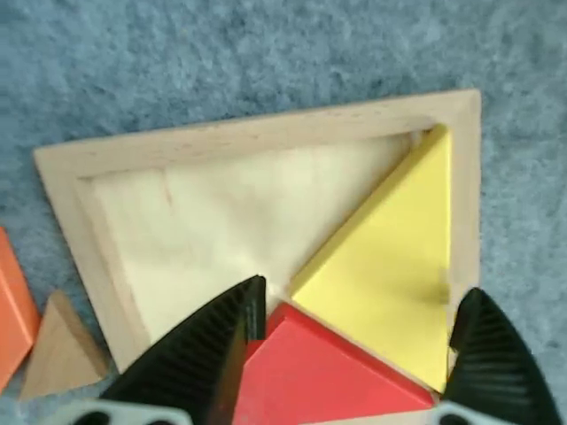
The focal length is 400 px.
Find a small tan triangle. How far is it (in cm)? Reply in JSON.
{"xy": [67, 360], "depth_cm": 13.2}
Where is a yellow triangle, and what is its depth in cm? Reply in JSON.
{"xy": [375, 282], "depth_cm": 12.4}
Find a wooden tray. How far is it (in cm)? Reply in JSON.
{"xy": [172, 214], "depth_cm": 12.4}
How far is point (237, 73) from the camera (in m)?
0.111
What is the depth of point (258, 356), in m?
0.133
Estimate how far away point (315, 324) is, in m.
0.132
